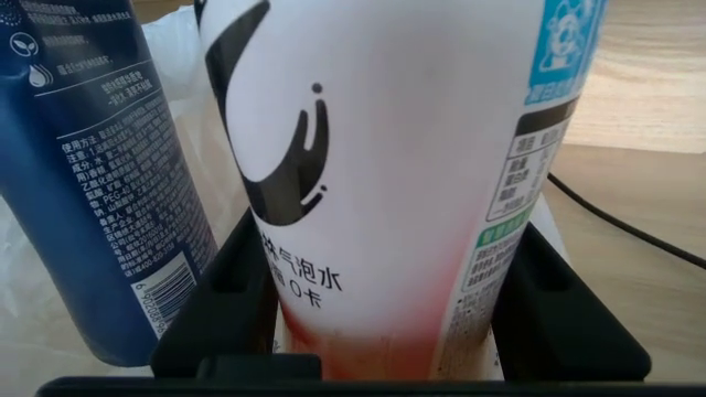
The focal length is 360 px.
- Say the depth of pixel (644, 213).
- The camera is 10 inches from pixel (644, 213).
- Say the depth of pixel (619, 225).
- The camera is 10 inches from pixel (619, 225).
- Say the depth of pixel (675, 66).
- The camera is 13 inches from pixel (675, 66).
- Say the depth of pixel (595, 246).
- The camera is 9 inches from pixel (595, 246).
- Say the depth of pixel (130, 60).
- The camera is 4 inches from pixel (130, 60).
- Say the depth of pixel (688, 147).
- The camera is 14 inches from pixel (688, 147).
